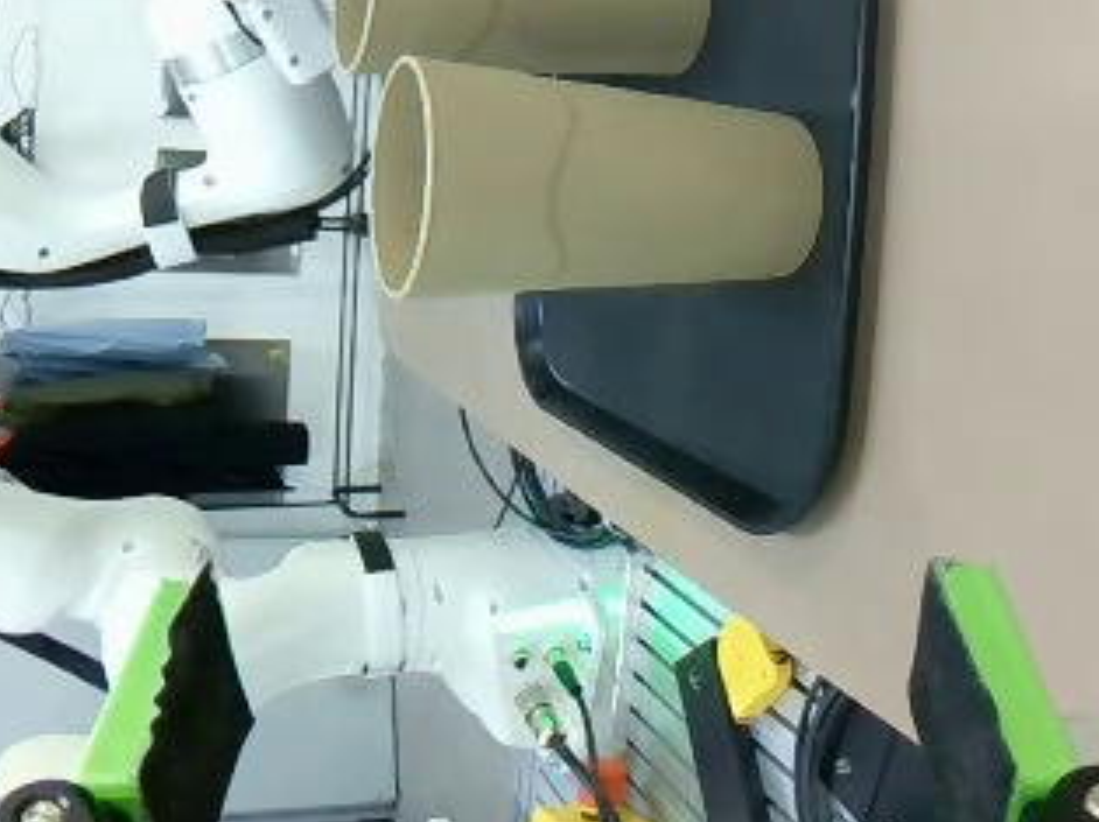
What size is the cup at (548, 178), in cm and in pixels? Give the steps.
Real size: about 16.9 cm
Opposite edges: (376, 178), (820, 178)
Size in pixels = 820 - 376 = 444 px
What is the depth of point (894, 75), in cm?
43.8
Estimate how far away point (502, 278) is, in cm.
43.9
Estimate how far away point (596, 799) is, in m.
0.887
